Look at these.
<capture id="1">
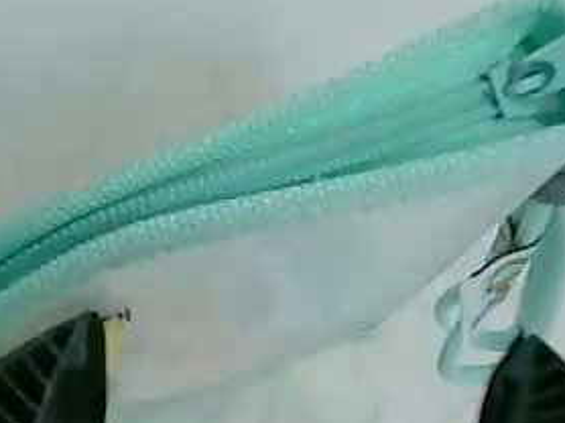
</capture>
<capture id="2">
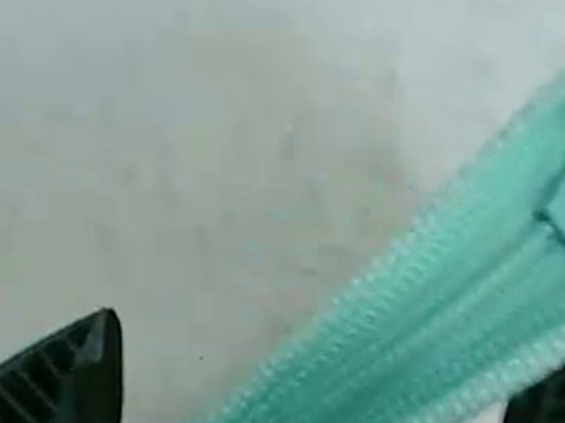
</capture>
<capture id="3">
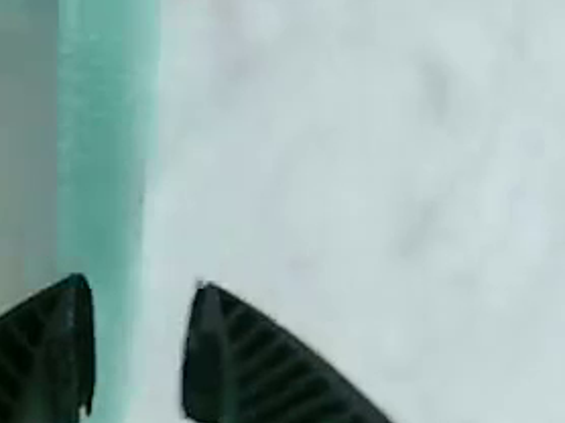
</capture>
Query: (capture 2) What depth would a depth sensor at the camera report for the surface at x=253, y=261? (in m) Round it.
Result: 0.33
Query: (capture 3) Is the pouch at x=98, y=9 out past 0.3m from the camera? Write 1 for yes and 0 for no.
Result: 0
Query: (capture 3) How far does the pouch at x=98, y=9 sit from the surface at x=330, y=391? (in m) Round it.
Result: 0.06
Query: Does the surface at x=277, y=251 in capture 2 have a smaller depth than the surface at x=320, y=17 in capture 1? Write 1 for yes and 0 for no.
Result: 1
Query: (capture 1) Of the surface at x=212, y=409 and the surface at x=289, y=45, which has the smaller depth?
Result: surface at x=212, y=409
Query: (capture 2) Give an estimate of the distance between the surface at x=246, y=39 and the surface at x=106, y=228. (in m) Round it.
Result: 0.09
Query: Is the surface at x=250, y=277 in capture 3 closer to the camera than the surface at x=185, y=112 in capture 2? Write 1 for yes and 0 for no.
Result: 1
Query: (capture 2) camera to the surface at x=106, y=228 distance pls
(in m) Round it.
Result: 0.34
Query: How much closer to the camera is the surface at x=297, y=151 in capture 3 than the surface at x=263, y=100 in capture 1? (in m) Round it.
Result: 0.22
